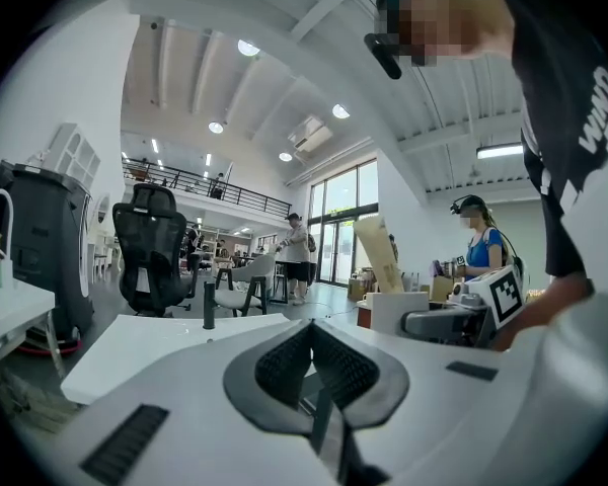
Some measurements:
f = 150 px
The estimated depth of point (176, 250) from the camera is 0.78 metres.
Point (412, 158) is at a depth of 1.99 metres.
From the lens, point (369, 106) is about 1.21 metres away.
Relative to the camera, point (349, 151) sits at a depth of 4.58 metres.
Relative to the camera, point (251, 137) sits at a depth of 5.28 metres.
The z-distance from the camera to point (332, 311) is 2.32 metres.
